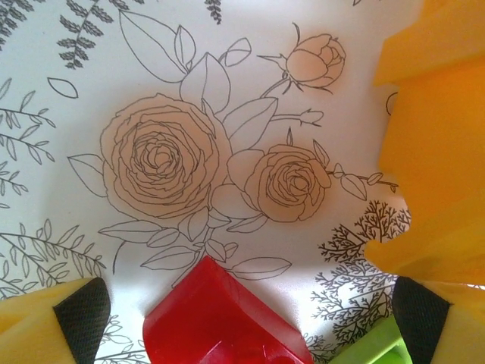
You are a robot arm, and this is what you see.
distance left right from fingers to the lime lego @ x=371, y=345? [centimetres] 4.3 to the right
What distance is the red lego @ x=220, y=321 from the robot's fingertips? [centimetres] 1.4
